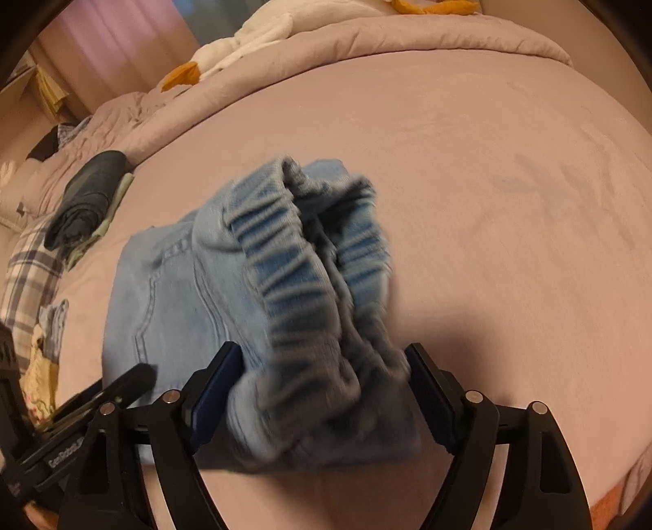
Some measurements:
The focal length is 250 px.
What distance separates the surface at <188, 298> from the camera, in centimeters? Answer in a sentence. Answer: The distance from the camera to the surface at <188, 298> is 13.3 centimeters.
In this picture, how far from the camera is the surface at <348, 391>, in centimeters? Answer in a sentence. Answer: The range from the camera to the surface at <348, 391> is 8.0 centimeters.
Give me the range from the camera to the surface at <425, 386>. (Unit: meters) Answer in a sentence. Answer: The estimated depth of the surface at <425, 386> from the camera is 0.082 meters.
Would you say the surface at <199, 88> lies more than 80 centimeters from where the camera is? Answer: nope
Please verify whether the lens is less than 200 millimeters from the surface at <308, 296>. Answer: yep
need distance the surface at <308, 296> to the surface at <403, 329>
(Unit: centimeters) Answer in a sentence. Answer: Going straight from the surface at <308, 296> to the surface at <403, 329> covers 6.1 centimeters.
